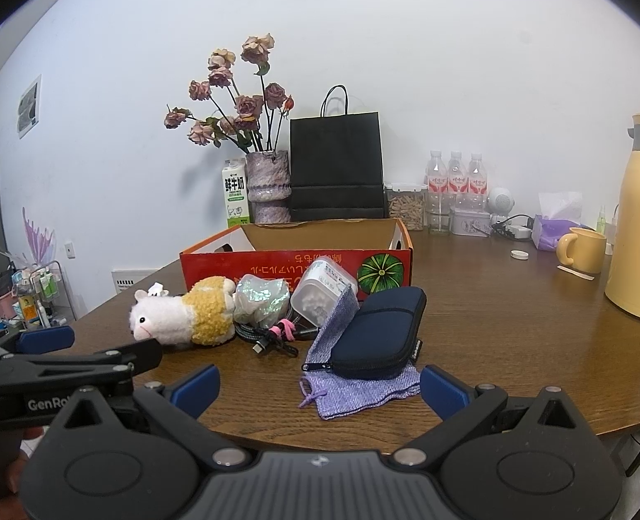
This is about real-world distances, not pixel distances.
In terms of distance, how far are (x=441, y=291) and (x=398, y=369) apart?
22.2 centimetres

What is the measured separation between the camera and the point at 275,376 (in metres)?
0.261

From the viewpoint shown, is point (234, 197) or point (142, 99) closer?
point (234, 197)

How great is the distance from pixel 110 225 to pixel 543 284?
5.157ft

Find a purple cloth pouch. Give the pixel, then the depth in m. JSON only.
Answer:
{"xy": [354, 392], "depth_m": 0.221}

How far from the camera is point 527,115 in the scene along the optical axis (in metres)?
0.719

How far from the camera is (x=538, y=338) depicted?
0.903ft

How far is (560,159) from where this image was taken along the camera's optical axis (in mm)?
725

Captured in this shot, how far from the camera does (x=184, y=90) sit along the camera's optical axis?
37.25 inches

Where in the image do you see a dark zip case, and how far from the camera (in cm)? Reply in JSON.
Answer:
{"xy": [381, 332], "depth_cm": 25.6}

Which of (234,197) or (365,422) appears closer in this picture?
(365,422)

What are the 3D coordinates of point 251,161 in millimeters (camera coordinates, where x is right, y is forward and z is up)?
(-196, 851, 290)

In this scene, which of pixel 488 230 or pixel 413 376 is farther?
pixel 488 230

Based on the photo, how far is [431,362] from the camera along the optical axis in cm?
26.4

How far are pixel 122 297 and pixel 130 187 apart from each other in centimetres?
85.6

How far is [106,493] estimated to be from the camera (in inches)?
1.26

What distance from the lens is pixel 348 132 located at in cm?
77.5

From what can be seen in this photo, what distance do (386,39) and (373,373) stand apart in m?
0.953

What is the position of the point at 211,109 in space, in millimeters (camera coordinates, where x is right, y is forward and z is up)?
(-377, 947, 540)
